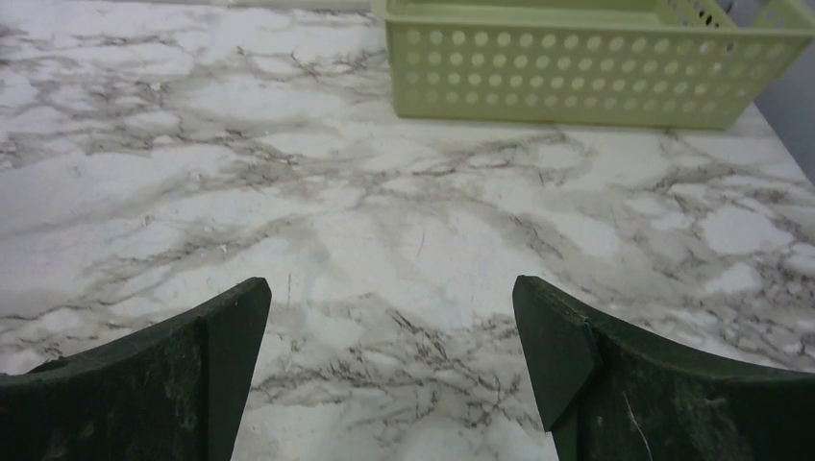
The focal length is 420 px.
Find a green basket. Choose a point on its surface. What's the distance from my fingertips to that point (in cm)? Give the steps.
Where the fingertips would meet: pixel (391, 284), depth ≈ 14.9 cm
Green basket: pixel (576, 67), depth ≈ 28.4 cm
Ahead = object depth − fingertip depth = 28.4 − 14.9 = 13.5 cm
Right of the fingertips ≈ 12.1 cm
Down from the fingertips ≈ -13.2 cm
Total distance = √(ahead² + right² + down²) = √(13.5² + 12.1² + (-13.2)²) = 22.4 cm
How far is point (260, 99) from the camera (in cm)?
34.3
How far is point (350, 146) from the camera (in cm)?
31.1
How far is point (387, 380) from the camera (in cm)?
21.0
